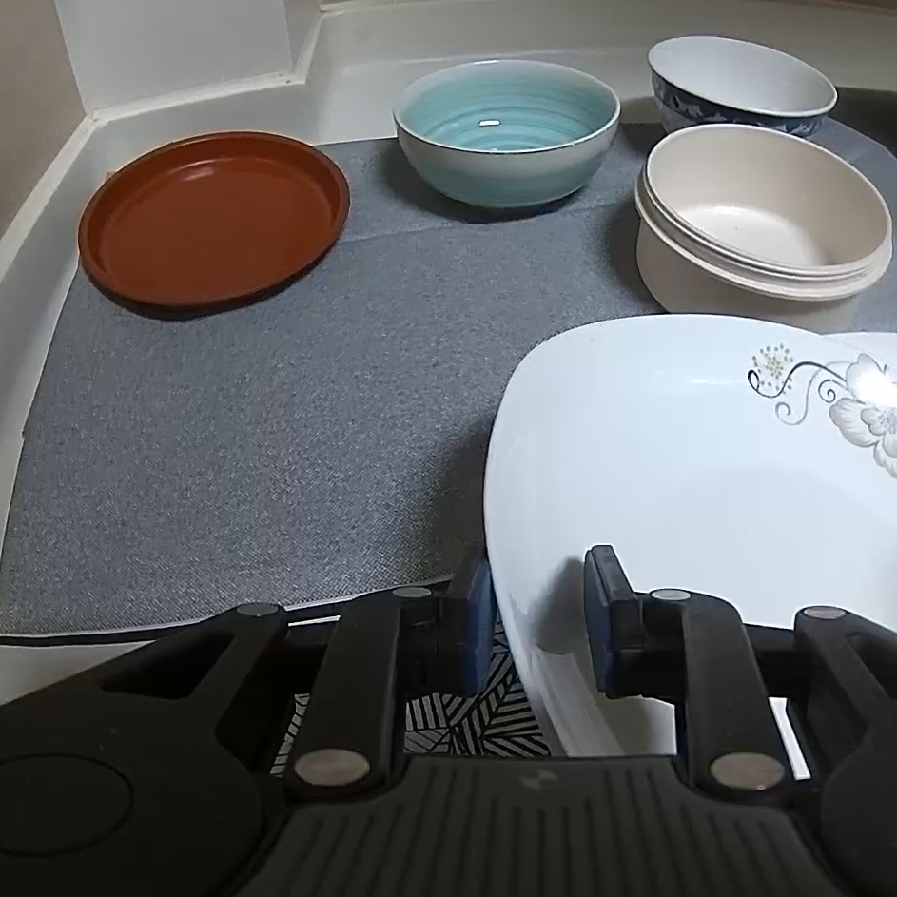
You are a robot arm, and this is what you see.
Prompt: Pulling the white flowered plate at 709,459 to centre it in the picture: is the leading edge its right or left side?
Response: left

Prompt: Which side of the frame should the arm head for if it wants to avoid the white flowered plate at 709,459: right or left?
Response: left

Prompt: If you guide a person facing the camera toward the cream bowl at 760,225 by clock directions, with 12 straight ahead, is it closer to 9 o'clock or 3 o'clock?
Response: 9 o'clock

